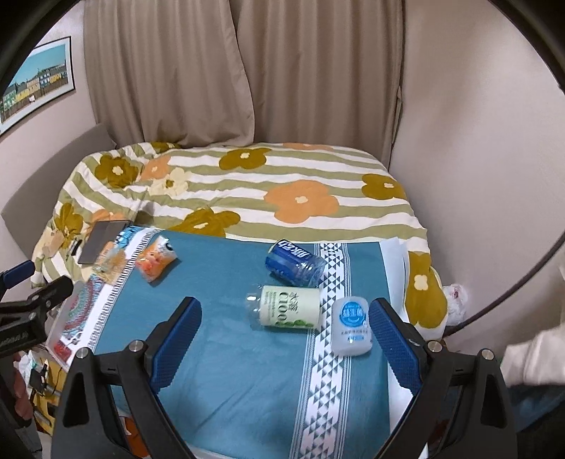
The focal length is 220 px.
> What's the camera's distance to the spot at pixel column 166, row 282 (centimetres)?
~38.0 cm
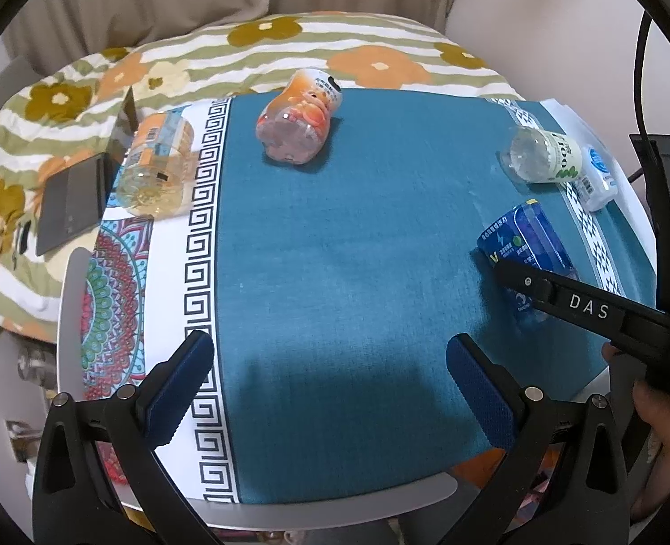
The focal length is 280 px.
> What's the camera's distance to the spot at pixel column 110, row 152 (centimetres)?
~48.3 cm
